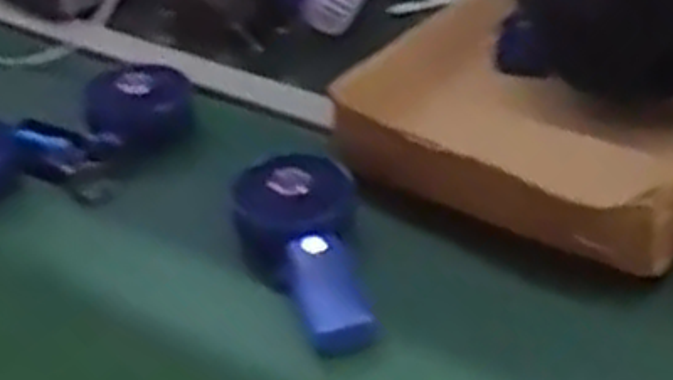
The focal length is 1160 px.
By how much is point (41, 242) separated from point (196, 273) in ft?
0.402

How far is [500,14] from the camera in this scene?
1052 mm

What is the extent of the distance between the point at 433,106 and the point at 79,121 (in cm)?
28.1

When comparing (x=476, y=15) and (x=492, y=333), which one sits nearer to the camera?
(x=492, y=333)

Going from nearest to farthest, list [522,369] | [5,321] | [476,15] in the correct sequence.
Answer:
[522,369] → [5,321] → [476,15]

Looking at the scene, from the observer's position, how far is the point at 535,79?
1.003 meters

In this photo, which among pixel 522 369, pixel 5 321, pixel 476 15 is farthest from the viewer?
pixel 476 15

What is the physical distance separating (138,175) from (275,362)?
210 mm

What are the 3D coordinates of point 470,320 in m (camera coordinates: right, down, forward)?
(0.090, 0.088, 0.776)

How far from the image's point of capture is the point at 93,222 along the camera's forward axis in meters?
0.864

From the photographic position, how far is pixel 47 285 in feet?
2.758

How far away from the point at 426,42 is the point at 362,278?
291 millimetres

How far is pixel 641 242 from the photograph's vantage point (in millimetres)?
745

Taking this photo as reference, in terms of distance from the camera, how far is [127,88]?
0.951 m

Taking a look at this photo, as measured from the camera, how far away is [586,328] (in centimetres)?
77.7

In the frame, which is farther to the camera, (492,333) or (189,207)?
(189,207)

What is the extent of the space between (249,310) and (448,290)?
136 millimetres

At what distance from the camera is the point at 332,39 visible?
1.082m

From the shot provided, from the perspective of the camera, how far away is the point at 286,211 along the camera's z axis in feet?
2.657

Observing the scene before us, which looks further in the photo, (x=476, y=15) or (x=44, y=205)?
(x=476, y=15)

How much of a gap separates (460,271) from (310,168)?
0.129 metres

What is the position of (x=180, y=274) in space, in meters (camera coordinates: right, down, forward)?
(-0.108, 0.060, 0.823)

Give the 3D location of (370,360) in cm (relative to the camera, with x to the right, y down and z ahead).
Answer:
(2.3, 11.2, 75.8)
